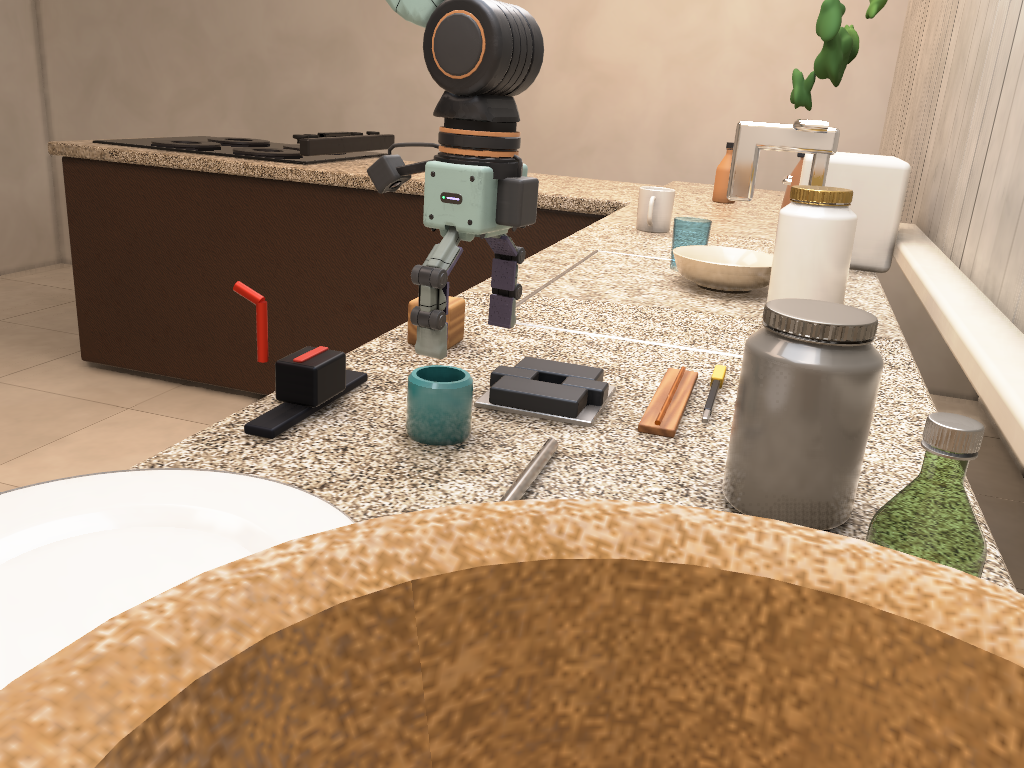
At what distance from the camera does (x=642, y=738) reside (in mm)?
335

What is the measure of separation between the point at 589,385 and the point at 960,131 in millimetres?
1179

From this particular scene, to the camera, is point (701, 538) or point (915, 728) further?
point (701, 538)

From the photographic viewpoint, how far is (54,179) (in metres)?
5.194

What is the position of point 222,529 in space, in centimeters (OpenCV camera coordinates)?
(-19.4, 9.7, 57.8)

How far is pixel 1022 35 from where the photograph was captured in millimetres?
1262

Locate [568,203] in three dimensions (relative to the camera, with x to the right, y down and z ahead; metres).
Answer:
(0.178, -0.570, 2.721)

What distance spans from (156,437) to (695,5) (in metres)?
2.901

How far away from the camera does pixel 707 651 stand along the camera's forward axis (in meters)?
0.333

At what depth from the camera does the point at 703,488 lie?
27.97 inches

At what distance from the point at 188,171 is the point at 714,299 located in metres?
2.398

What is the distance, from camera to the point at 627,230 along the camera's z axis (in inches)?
81.83

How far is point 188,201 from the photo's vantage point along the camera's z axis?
10.458 ft

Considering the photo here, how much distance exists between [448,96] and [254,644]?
0.476 metres

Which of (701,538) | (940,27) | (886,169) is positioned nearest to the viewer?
(701,538)

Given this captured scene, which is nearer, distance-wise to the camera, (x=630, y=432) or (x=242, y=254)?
(x=630, y=432)

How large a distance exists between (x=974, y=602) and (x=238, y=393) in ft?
10.930

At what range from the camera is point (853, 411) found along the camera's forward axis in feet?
2.024

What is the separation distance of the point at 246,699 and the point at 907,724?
22.7cm

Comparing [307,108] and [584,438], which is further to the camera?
[307,108]

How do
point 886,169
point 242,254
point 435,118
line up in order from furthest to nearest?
1. point 435,118
2. point 242,254
3. point 886,169

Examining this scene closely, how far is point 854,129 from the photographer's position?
12.419 ft

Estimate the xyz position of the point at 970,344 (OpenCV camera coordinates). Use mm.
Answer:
(512, -44, 962)
